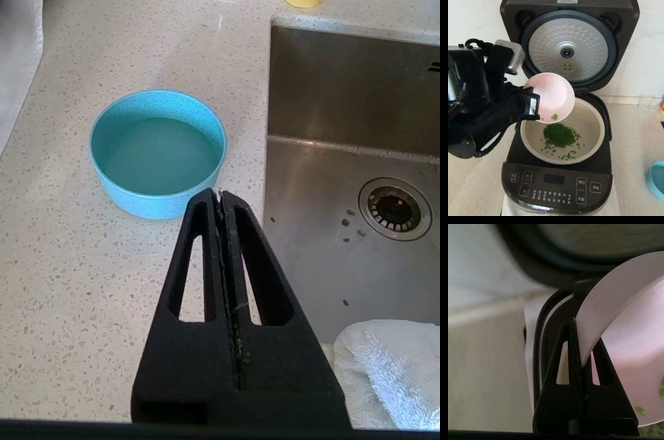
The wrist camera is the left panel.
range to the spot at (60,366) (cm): 27.9
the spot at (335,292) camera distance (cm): 49.7
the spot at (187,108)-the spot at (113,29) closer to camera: spot at (187,108)
